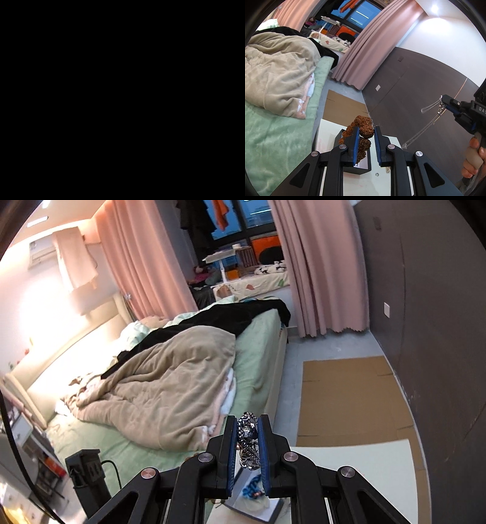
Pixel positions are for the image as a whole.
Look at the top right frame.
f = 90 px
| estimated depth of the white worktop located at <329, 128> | 0.311 m |
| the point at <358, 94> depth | 1.778 m |
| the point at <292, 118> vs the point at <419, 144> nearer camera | the point at <292, 118> |
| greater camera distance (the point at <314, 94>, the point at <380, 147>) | the point at <314, 94> |
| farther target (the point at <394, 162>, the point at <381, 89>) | the point at <381, 89> |
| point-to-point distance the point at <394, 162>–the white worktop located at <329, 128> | 0.298 m |
